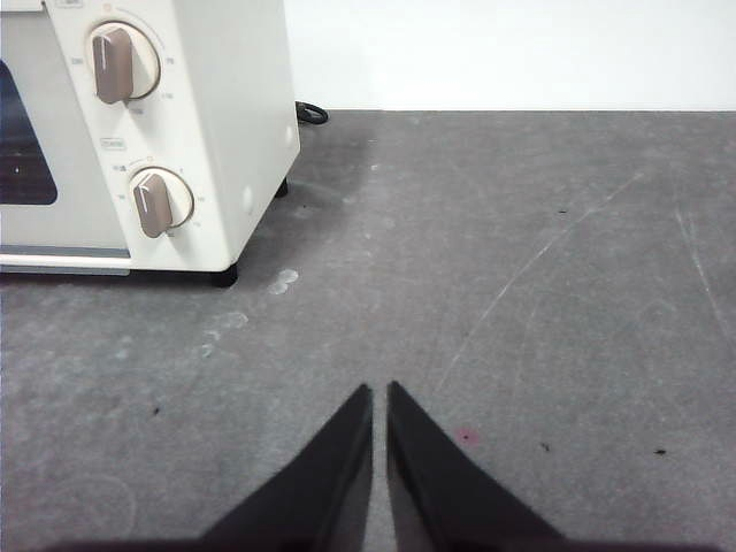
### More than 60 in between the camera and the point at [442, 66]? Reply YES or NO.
NO

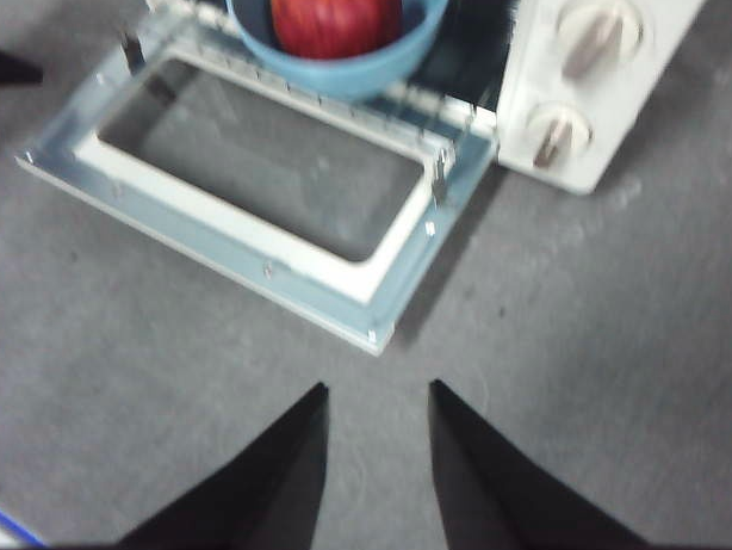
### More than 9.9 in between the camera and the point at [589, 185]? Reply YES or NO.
YES

